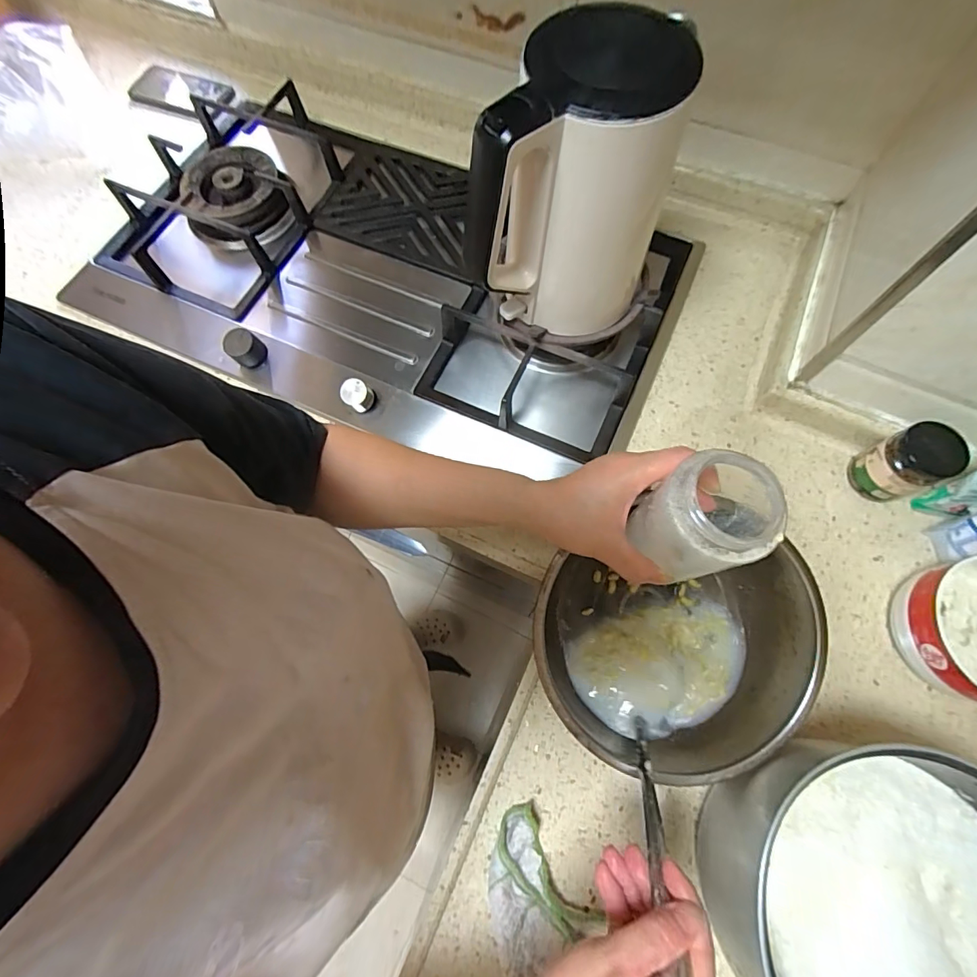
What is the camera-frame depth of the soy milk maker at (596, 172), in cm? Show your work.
Edge pixels: (622, 2), (527, 326)
Physical span across the view ≈ 30.9 cm
Apparent span = √((622 - 527)² + (326 - 2)²) = 338 px
Focal length ≈ 470 px
Depth = focal length × physical span / apparent span = 470 × 30.9 / 338 = 43.0 cm
